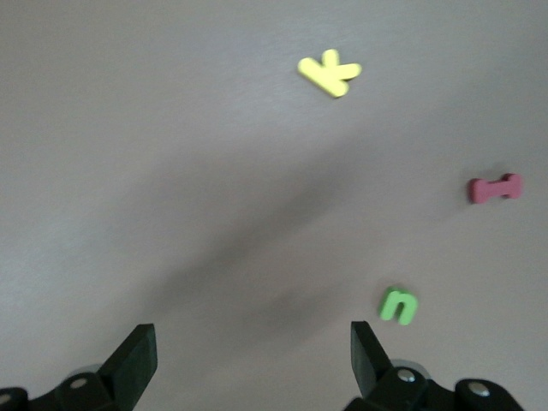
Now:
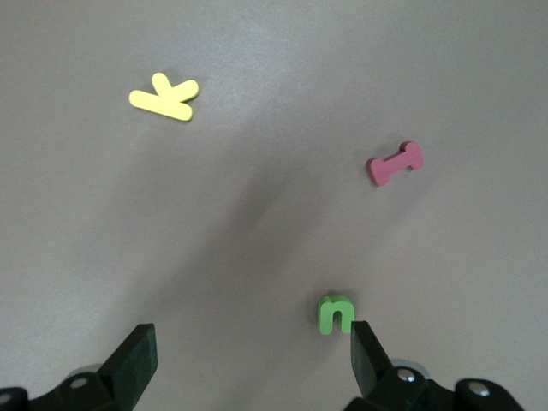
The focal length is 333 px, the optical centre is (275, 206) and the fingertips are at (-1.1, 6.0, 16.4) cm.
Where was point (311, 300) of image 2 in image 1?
[379, 288]
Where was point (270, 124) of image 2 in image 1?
[398, 121]
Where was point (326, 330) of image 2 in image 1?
[386, 317]
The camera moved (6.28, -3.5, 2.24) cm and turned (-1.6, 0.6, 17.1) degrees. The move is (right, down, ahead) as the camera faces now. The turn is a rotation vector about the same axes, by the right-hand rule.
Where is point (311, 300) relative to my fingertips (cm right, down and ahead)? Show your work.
Same point in image 1: (379, 288)
Lens distortion: small
With the camera's turn undone = (379, 288) rotated by (1.6, -0.6, -17.1) degrees = (393, 245)
Parallax in x = 393 - 311 = 82 px
Pixels from centre = 393 - 275 = 118 px
Depth = (focal length * move right - pixels from centre * move ahead) / parallax = (333 * 6.28 - 118 * 2.24) / 82 = (2091.24 - 264.32) / 82 = 1826.92 / 82 = 22.3 cm
Right of the camera = (x - centre x) * depth / focal length = (311 - 275) * 22.3 / 333 = 2.4 cm
Down from the camera = (y - centre y) * depth / focal length = (300 - 206) * 22.3 / 333 = 6.3 cm
From the fingertips = (right, down, depth) - fingertips = (2.4, 6.3, 22.3) - (-1.1, 6.0, 16.4) = (3.5, 0.3, 5.9) cm
Between the fingers? no
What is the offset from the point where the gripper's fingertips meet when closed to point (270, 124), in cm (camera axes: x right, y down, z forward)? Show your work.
Same point in image 1: (398, 121)
Lens distortion: small
With the camera's turn undone = (398, 121) rotated by (1.6, -0.6, -17.1) degrees = (363, 79)
Parallax in x = 363 - 270 = 93 px
Pixels from centre = 363 - 275 = 88 px
Depth = (focal length * move right - pixels from centre * move ahead) / parallax = (333 * 6.28 - 88 * 2.24) / 93 = (2091.24 - 197.12) / 93 = 1894.12 / 93 = 20.4 cm
Right of the camera = (x - centre x) * depth / focal length = (270 - 275) * 20.4 / 333 = -0.3 cm
Down from the camera = (y - centre y) * depth / focal length = (124 - 206) * 20.4 / 333 = -5.0 cm
From the fingertips = (right, down, depth) - fingertips = (-0.3, -5.0, 20.4) - (-1.1, 6.0, 16.4) = (0.8, -11.0, 4.0) cm
Between the fingers? no
